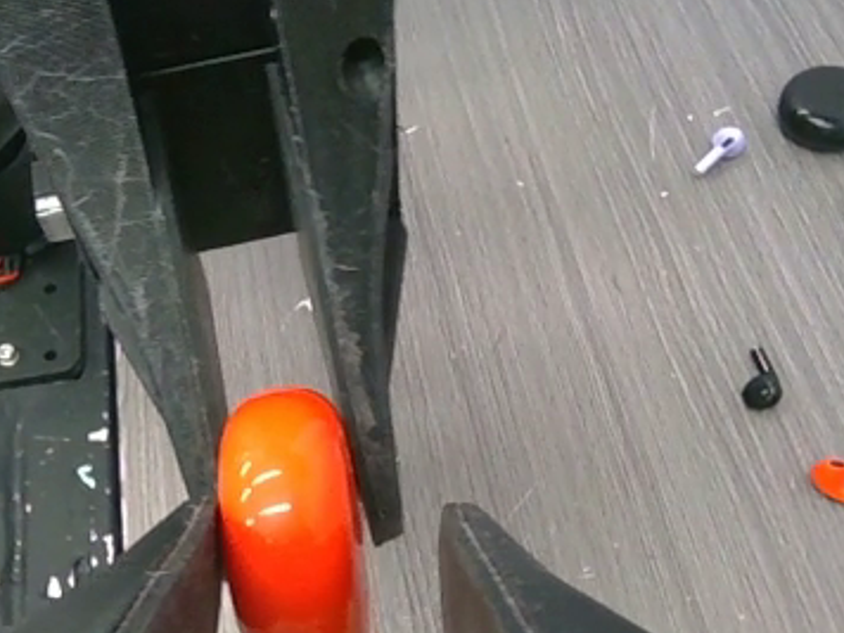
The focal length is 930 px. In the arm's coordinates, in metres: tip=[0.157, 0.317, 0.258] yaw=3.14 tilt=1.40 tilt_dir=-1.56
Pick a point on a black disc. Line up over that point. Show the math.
Black disc: pixel (833, 103)
Going straight down, the gripper lands at: (329, 520)
Gap right in the image ≈ 0.238 m
Gap up in the image ≈ 0.307 m
Image right, in the arm's axes = (cos(yaw), sin(yaw)) = (cos(3.14), sin(3.14)) = (-1.000, 0.002)
Image up, in the arm's axes = (-sin(yaw), cos(yaw)) = (-0.002, -1.000)
Move = gap right * image right + gap up * image up = 0.238 * (-1.000, 0.002) + 0.307 * (-0.002, -1.000) = (-0.239, -0.307) m
Goal = tip + move = (0.157, 0.317) + (-0.239, -0.307) = (-0.082, 0.010) m
Distance to move = sqrt((-0.239)^2 + (-0.307)^2) = 0.389 m
Already lined up (within 0.02 m)? 0.389 >= 0.02, so no
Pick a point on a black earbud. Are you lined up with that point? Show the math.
Black earbud: pixel (764, 392)
Going straight down, the gripper lands at: (329, 520)
Gap right in the image ≈ 0.175 m
Gap up in the image ≈ 0.151 m
Image right, in the arm's axes = (cos(yaw), sin(yaw)) = (cos(3.14), sin(3.14)) = (-1.000, 0.002)
Image up, in the arm's axes = (-sin(yaw), cos(yaw)) = (-0.002, -1.000)
Move = gap right * image right + gap up * image up = 0.175 * (-1.000, 0.002) + 0.151 * (-0.002, -1.000) = (-0.175, -0.151) m
Goal = tip + move = (0.157, 0.317) + (-0.175, -0.151) = (-0.018, 0.166) m
Distance to move = sqrt((-0.175)^2 + (-0.151)^2) = 0.231 m
Lined up (within 0.02 m)? 0.231 >= 0.02, so no
